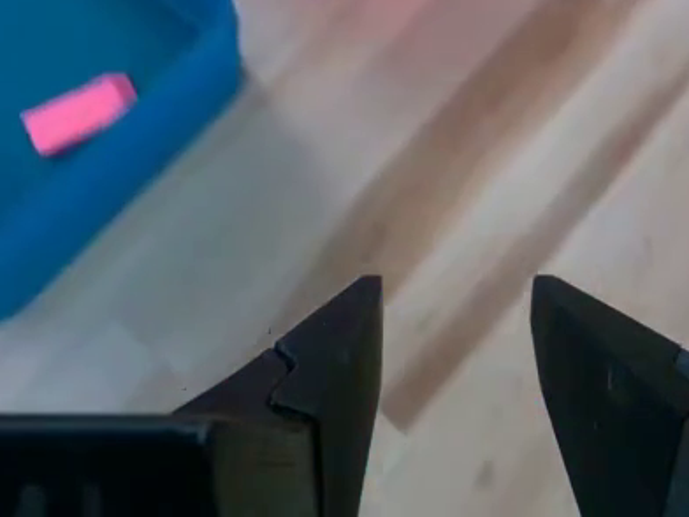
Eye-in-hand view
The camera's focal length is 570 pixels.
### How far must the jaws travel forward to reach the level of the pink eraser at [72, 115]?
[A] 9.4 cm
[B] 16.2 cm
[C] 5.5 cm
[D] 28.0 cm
B

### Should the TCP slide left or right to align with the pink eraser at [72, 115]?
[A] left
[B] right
A

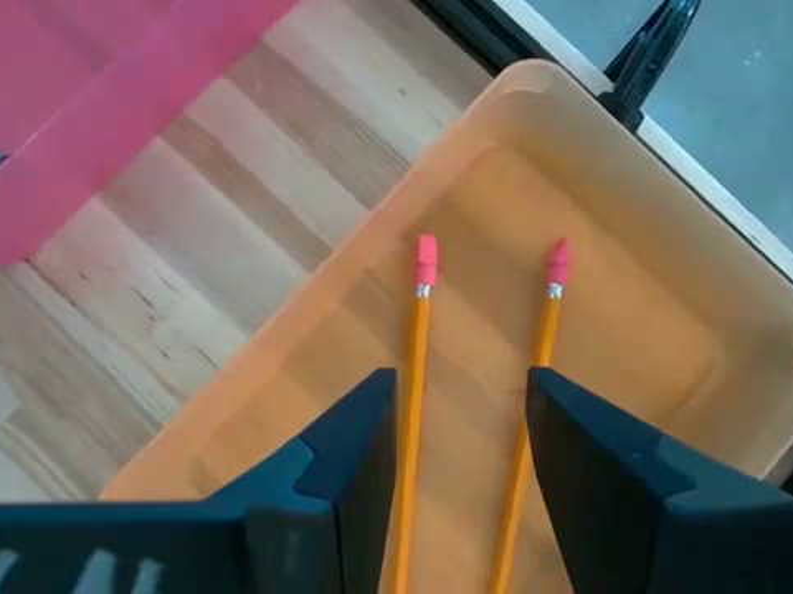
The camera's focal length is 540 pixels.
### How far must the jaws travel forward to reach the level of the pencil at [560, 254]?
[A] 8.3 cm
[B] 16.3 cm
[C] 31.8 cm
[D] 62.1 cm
B

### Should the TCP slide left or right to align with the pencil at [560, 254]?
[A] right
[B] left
A

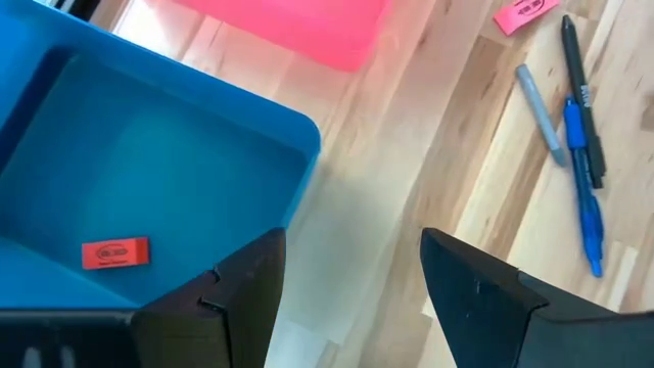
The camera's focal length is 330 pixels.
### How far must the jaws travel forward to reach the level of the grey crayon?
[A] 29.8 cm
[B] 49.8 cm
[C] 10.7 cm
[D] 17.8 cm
D

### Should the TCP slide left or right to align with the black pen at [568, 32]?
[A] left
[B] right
B

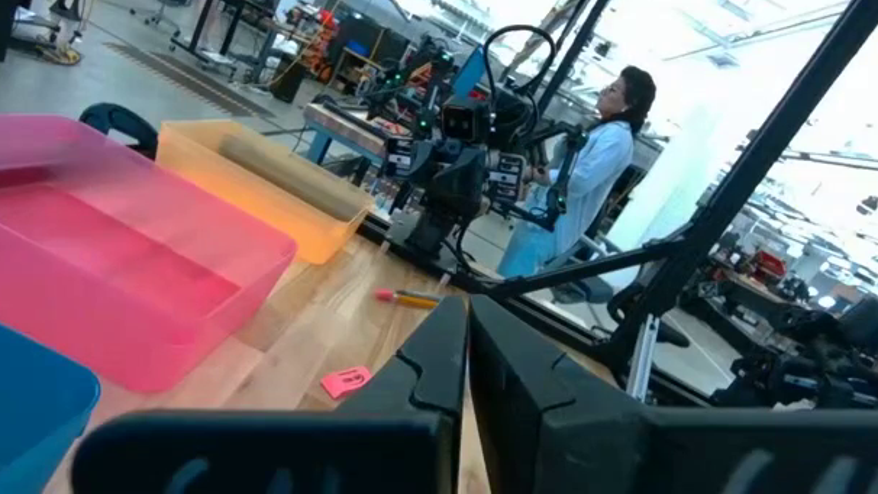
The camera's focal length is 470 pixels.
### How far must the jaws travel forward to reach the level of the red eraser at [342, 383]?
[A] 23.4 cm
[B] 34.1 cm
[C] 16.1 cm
A

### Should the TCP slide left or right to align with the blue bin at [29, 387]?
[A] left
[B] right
A

